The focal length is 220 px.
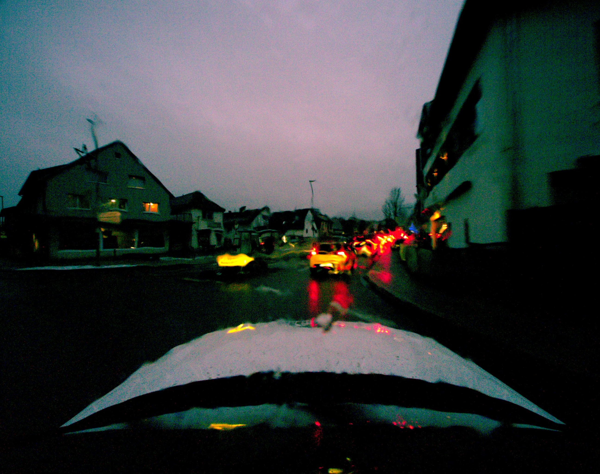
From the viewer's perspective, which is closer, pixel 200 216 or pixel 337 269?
pixel 337 269

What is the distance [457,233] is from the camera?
10167 millimetres

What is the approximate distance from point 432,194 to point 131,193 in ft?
98.6

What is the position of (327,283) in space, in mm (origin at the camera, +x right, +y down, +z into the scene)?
(992, 2034, 9625)

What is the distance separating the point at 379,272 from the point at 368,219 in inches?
2406

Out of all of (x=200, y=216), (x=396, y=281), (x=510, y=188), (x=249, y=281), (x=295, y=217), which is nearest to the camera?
(x=510, y=188)

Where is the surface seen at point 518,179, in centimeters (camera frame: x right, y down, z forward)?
(546, -141, 571)

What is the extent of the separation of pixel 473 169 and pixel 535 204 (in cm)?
264

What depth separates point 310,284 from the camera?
382 inches

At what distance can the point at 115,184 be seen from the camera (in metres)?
24.1

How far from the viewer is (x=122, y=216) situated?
13.8 meters

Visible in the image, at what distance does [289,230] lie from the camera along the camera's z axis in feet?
197

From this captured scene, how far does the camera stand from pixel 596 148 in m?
5.18

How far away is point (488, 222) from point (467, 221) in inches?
75.5

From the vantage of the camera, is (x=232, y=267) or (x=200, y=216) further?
(x=200, y=216)

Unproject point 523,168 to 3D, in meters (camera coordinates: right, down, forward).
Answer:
(5.55, -1.68, 5.68)

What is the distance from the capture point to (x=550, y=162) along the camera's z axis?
549 centimetres

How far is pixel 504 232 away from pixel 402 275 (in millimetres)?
3689

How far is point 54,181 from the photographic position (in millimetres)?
20648

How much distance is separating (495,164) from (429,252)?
2.89 m

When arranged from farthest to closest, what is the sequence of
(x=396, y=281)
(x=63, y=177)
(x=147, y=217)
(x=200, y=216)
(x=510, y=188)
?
(x=200, y=216) → (x=147, y=217) → (x=63, y=177) → (x=396, y=281) → (x=510, y=188)

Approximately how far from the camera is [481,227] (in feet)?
24.1
